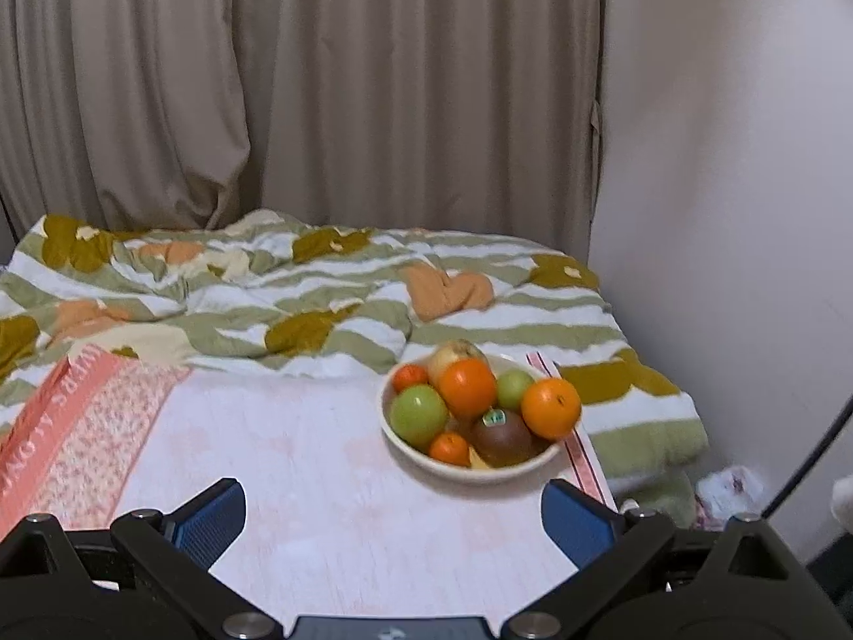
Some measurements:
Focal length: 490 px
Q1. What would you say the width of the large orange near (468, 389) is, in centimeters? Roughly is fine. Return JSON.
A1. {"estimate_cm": 5}

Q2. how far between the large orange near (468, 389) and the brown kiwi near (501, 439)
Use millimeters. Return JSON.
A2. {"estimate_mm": 56}

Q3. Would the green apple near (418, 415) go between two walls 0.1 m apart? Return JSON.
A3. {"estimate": true}

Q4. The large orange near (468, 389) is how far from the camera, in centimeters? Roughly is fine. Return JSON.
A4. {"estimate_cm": 45}

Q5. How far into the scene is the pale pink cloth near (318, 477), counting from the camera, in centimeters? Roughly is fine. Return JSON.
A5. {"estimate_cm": 45}

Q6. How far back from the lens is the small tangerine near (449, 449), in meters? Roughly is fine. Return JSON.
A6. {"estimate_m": 0.44}

